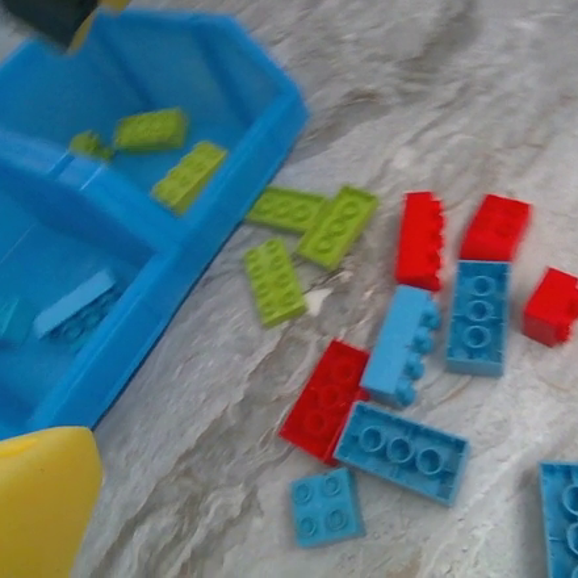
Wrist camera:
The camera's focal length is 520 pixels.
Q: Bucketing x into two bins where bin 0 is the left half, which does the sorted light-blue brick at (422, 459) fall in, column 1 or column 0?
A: column 1
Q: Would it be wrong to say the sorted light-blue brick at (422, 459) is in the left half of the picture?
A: yes
